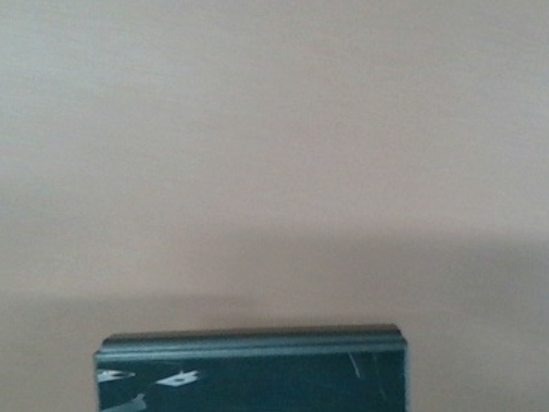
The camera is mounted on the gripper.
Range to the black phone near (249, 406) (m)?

0.14

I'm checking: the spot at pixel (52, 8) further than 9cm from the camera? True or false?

true

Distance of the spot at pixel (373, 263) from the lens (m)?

0.21

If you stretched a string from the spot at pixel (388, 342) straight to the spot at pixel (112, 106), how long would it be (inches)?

5

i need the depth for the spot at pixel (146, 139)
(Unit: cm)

21

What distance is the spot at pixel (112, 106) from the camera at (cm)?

21

